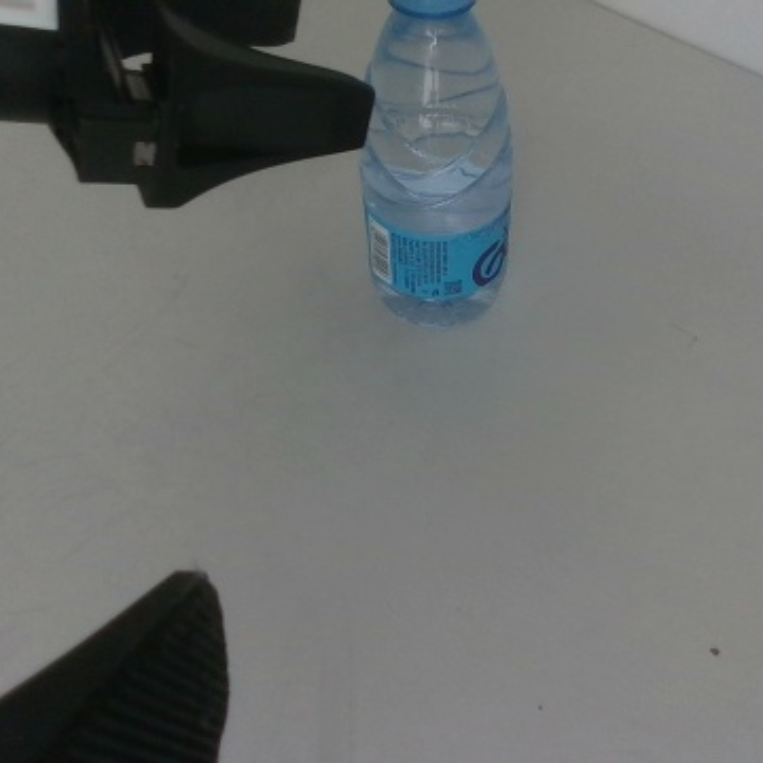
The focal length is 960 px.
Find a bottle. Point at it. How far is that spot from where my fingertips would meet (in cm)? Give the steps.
Where the fingertips would meet: at (522, 636), depth ~ 11.9 cm
Bottle: at (437, 147), depth ~ 37.2 cm
Forward = object depth - fingertip depth = 37.2 - 11.9 = 25.3 cm
Right of the fingertips ~ -1.9 cm
Down from the fingertips ~ -12.2 cm
Total distance = sqrt(forward**2 + right**2 + down**2) = sqrt(25.3**2 + (-1.9)**2 + (-12.2)**2) = 28.2 cm
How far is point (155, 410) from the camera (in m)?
0.428
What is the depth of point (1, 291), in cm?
47.3
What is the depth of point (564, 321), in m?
0.464
